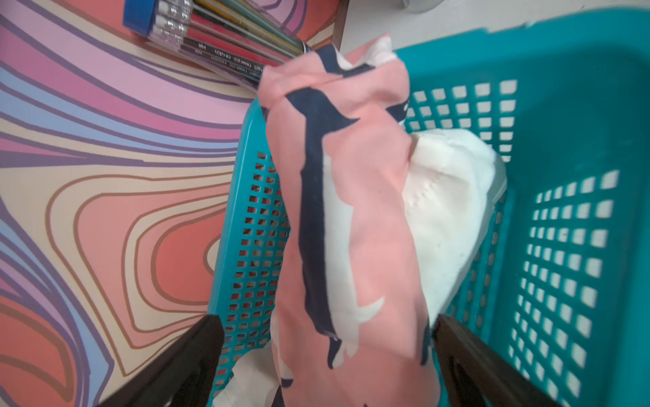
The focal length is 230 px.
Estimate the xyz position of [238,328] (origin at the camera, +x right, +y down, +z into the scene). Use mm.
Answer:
(-87, 119, 225)

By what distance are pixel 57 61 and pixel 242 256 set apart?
0.608 feet

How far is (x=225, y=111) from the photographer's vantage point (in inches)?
9.54

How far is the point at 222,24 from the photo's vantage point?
18.9cm

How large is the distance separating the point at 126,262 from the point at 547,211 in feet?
1.09

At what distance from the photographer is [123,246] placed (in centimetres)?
20.0

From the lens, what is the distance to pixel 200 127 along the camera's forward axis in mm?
229

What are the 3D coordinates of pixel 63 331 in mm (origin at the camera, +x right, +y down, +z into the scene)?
(-210, 99, 181)

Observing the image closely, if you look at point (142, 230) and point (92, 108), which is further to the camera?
point (142, 230)

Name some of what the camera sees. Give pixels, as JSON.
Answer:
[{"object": "shorts", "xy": [351, 211]}]

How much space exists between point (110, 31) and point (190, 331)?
8.55 inches

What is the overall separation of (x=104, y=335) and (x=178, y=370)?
0.682 ft

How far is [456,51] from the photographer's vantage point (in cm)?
11.7

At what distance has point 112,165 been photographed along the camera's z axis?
185 millimetres

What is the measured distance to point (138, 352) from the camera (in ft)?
0.74

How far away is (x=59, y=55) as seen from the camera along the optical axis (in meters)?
0.15

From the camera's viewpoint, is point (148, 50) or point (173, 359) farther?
point (148, 50)

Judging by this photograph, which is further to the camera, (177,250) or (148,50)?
(177,250)
